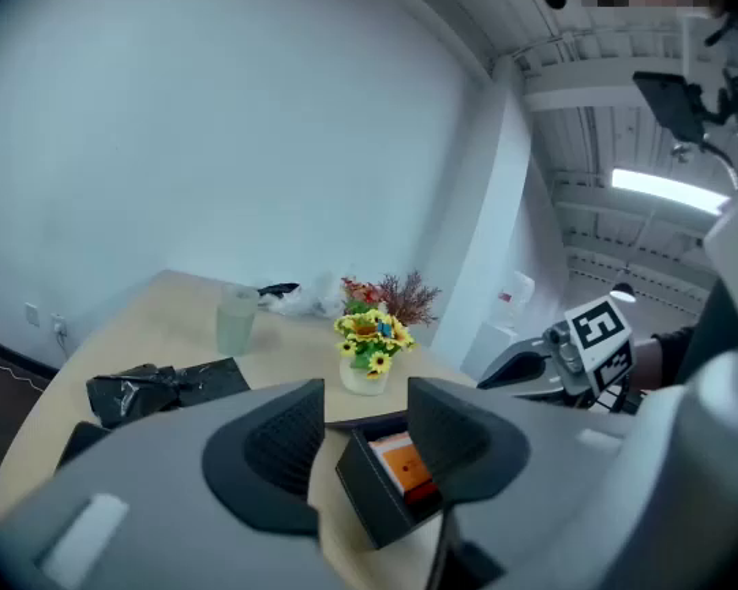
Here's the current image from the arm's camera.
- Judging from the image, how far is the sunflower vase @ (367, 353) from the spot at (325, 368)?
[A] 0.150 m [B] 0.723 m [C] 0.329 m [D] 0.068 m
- A
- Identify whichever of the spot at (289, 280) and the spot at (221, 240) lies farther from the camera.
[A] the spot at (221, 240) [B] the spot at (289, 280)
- B
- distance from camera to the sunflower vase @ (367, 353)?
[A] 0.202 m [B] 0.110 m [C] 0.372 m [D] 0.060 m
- C
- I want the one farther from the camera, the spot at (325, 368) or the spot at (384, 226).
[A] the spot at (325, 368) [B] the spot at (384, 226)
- B
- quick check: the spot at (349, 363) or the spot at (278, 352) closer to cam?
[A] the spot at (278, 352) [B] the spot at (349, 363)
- B
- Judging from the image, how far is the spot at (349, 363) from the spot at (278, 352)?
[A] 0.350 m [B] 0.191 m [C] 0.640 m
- B
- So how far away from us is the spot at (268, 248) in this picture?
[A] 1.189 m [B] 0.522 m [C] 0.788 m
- C
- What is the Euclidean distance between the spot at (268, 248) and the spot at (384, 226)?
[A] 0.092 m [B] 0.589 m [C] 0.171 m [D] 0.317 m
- B
